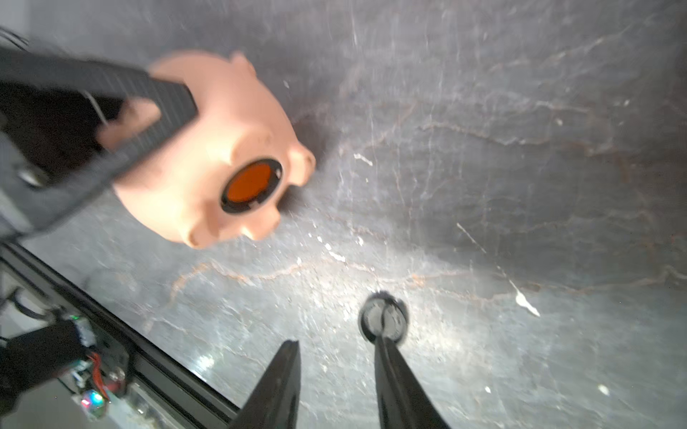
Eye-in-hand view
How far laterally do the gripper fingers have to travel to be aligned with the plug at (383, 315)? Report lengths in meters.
right 0.030 meters
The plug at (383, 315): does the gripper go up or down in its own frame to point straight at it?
down
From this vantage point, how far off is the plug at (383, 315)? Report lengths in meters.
about 0.180 meters
